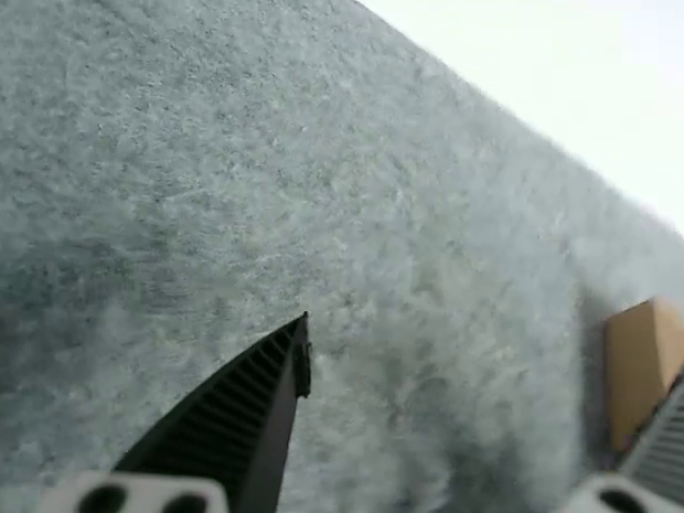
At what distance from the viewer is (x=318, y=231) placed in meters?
0.249

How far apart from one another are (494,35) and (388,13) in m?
0.088

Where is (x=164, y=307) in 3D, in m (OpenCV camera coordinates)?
(-0.066, 0.019, 0.186)

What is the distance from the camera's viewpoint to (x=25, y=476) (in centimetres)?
14.0

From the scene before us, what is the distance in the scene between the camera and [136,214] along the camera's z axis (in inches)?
7.73

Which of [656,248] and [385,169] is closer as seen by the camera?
[385,169]

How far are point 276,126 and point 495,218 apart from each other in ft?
0.567

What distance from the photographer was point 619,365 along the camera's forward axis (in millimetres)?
334

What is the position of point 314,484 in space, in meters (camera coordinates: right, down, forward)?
(-0.010, 0.087, 0.188)

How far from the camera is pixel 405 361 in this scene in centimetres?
24.2

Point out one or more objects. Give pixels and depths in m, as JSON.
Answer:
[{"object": "box", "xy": [645, 365], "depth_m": 0.316}]

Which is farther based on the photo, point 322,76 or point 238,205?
point 322,76

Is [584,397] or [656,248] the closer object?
[584,397]

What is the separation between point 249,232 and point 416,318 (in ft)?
0.323

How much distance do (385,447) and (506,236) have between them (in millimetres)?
193

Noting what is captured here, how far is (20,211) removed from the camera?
0.564ft

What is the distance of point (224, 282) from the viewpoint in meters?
0.205

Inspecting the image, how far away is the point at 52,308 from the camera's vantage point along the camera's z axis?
0.538 ft
